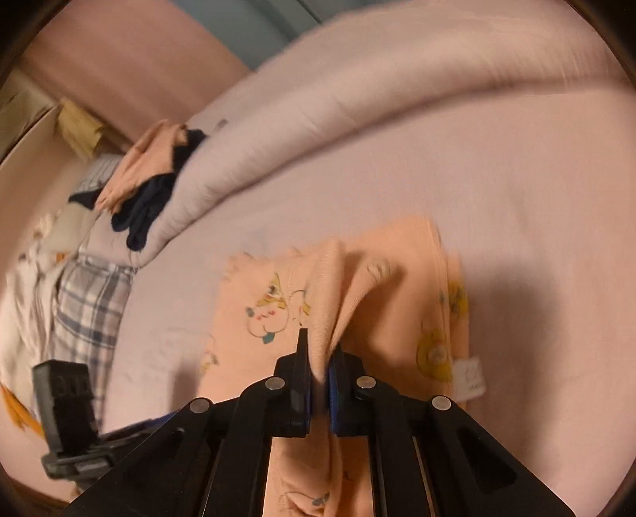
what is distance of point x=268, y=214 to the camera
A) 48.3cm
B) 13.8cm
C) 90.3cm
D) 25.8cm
D

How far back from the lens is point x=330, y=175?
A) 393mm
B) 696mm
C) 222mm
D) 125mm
C

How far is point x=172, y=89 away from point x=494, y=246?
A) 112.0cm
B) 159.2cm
A

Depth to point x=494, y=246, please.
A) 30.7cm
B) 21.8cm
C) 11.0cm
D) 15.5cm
C

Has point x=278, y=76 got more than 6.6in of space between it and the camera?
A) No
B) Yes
B

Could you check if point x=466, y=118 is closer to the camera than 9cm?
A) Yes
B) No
B

